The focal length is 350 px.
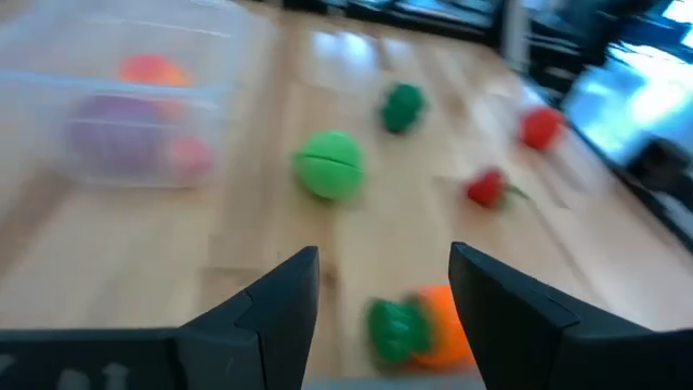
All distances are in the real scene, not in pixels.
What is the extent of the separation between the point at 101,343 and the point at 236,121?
1.035ft

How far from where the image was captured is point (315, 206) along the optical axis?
266mm

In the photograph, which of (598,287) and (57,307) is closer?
(57,307)

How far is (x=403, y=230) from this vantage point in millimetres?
266

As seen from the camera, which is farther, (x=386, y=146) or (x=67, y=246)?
(x=386, y=146)

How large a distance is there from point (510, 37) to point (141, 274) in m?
0.68

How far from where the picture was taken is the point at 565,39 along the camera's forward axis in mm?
713

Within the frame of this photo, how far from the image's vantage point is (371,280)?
8.91 inches

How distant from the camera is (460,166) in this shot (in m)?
0.35

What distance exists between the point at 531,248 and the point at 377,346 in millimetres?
169

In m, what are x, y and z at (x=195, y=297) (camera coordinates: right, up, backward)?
(-0.086, -0.055, -0.194)

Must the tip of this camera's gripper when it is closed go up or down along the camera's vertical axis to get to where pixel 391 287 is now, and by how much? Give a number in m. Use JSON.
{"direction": "down", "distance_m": 0.038}

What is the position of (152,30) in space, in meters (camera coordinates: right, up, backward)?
(-0.176, 0.150, -0.309)

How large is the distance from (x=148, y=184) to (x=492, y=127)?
36.9 centimetres

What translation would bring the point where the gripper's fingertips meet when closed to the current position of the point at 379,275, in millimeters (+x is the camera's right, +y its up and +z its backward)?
(9, -31, -121)

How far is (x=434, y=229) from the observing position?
0.27 m

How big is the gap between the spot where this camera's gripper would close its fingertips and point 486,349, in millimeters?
39

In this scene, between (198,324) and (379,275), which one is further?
(379,275)

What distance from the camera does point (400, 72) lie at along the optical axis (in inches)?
19.49

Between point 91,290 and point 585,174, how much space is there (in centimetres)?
45.3

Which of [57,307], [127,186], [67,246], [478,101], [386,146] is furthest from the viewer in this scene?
[478,101]

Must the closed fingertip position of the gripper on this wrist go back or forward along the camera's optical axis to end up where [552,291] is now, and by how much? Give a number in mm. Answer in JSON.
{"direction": "back", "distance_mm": 37}

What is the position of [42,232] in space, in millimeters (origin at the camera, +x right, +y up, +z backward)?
(-181, -20, -205)

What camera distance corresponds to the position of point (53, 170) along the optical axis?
240mm

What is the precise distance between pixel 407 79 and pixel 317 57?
0.13 metres

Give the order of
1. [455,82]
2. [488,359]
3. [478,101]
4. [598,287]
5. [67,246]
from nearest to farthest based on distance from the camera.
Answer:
[488,359] < [67,246] < [598,287] < [478,101] < [455,82]

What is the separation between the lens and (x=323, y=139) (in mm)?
256
